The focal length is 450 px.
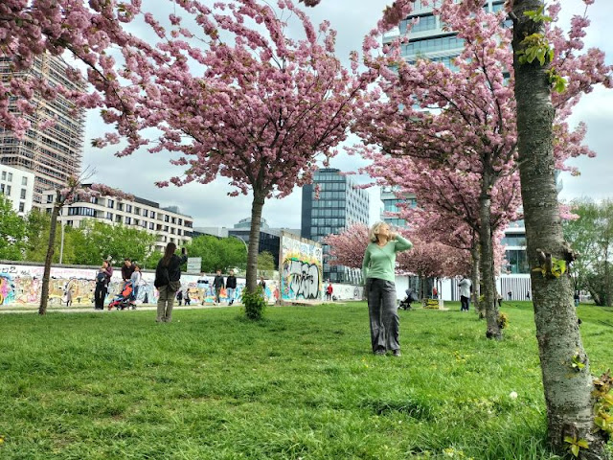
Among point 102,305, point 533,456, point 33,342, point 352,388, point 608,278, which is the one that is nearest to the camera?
point 533,456

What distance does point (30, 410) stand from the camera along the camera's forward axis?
11.1 feet

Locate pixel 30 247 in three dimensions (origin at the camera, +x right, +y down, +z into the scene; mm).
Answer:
(-35694, 2289, 57719)

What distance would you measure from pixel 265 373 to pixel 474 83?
26.6 ft

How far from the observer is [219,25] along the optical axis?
36.4 feet

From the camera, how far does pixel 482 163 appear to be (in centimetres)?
1074

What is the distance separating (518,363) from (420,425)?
3460 millimetres

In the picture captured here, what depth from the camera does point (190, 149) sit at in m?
12.9

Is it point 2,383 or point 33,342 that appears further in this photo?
point 33,342

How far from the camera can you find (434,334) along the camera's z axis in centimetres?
952

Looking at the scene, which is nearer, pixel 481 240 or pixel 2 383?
pixel 2 383

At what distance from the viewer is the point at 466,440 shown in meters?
2.71

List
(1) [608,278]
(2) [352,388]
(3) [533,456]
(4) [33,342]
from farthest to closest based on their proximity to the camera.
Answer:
(1) [608,278] > (4) [33,342] > (2) [352,388] > (3) [533,456]

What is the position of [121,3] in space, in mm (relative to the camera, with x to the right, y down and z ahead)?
(-2129, -2602, 5133)

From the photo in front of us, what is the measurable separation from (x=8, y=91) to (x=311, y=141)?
7.51 metres

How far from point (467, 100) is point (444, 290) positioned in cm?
6285

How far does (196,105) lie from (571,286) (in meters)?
10.5

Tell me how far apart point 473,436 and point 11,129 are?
31.6 ft

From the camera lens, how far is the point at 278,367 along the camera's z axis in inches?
210

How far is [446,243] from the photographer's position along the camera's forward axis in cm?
2473

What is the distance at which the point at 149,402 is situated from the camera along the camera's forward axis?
3.70 meters

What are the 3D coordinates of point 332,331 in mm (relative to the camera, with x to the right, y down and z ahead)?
(583, 2235, 9883)

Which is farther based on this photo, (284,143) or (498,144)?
(284,143)
